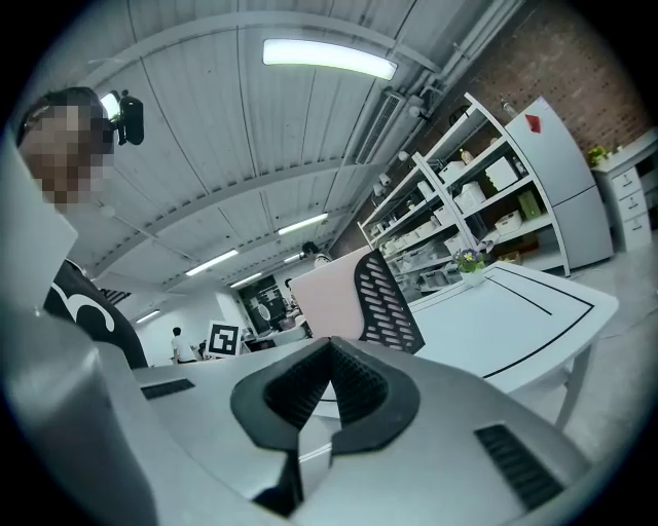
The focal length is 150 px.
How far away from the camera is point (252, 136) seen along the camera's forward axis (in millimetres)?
1432

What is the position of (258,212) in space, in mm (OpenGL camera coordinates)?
(-1465, 1014, -2933)

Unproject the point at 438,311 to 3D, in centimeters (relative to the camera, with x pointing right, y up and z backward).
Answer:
(42.5, -19.8, -52.0)

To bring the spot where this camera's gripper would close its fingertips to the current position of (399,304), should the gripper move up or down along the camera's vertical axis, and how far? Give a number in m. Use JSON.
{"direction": "down", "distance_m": 0.064}

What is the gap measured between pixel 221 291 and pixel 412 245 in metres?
5.235

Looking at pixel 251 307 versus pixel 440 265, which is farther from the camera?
pixel 251 307

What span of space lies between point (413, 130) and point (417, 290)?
2.770 m

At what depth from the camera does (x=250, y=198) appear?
8.056ft

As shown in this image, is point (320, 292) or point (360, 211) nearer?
point (320, 292)

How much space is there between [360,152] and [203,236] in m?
3.367

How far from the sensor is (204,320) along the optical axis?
3655mm

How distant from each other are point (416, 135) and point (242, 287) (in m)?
5.857

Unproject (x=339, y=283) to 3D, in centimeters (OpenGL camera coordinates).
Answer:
(2.5, -5.5, -38.9)

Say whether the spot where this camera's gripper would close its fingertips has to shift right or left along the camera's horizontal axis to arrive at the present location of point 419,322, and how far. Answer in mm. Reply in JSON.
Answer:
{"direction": "right", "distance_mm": 361}

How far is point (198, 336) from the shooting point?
344.8 cm

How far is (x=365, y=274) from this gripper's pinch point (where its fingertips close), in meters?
0.307

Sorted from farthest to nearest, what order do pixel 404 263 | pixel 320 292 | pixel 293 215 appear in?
pixel 293 215
pixel 404 263
pixel 320 292

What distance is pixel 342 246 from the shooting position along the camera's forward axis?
609.4 cm

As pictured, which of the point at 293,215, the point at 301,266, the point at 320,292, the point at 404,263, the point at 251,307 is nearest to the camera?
the point at 320,292

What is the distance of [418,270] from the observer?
8.984 ft

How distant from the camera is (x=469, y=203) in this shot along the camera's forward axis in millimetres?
1399

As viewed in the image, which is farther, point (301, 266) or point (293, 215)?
point (301, 266)

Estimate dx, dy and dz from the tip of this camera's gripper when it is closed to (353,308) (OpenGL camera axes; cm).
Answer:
(6.5, -6.7, -27.3)

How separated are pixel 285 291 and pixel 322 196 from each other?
10.360ft

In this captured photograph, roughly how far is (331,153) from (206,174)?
197.3 cm

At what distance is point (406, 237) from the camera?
2.450 m

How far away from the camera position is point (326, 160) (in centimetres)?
247.5
